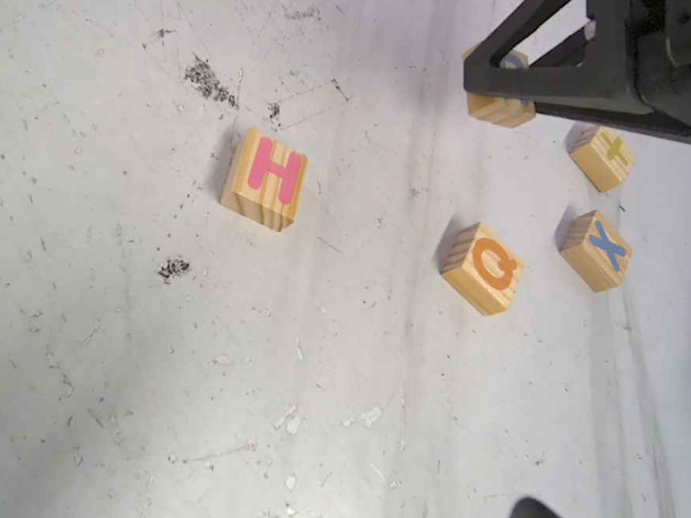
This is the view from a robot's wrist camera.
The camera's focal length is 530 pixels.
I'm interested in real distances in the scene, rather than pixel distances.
1. Let me check the distance from pixel (x=483, y=443) to pixel (x=645, y=413).
11.9 cm
2. Let me check the distance from pixel (x=328, y=490) to pixel (x=595, y=174).
25.6 cm
3. Let me check the distance from pixel (x=389, y=405) to pixel (x=259, y=409).
6.1 cm
